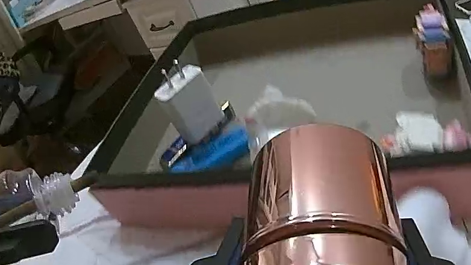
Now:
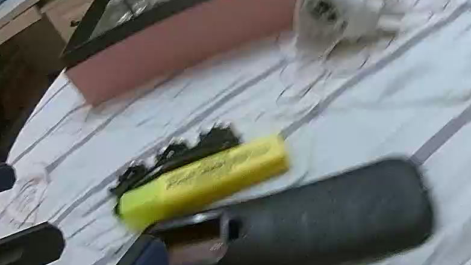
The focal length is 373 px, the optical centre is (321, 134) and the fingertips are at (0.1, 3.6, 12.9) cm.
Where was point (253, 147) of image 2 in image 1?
out of view
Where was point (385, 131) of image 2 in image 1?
out of view
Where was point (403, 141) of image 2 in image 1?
out of view
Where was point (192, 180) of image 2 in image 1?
out of view
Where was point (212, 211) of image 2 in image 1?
out of view
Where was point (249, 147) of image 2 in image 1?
out of view
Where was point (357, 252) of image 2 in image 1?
out of view
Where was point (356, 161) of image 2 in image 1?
out of view
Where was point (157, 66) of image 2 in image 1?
[198, 220]
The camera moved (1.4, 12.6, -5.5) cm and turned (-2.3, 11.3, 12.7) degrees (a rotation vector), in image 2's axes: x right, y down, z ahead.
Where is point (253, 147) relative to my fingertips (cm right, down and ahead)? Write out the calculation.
In image 1: out of view, so can't triangulate
Depth ≈ 18.8 cm
Right of the camera = (x - centre x) * depth / focal length = (253 - 321) * 18.8 / 373 = -3.4 cm
Down from the camera = (y - centre y) * depth / focal length = (147 - 134) * 18.8 / 373 = 0.7 cm
From the fingertips = (right, down, depth) - fingertips = (-3.4, 0.7, 18.8) - (0.1, 3.6, 12.9) = (-3.5, -2.9, 5.9) cm
If I closed now, would that point be between the fingertips? no
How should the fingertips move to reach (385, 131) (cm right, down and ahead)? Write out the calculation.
In image 1: out of view, so can't triangulate
Depth ≈ 18.2 cm
Right of the camera = (x - centre x) * depth / focal length = (385 - 321) * 18.2 / 373 = 3.1 cm
Down from the camera = (y - centre y) * depth / focal length = (131 - 134) * 18.2 / 373 = -0.1 cm
From the fingertips = (right, down, depth) - fingertips = (3.1, -0.1, 18.2) - (0.1, 3.6, 12.9) = (3.0, -3.7, 5.3) cm
If I closed now, would that point be between the fingertips? no
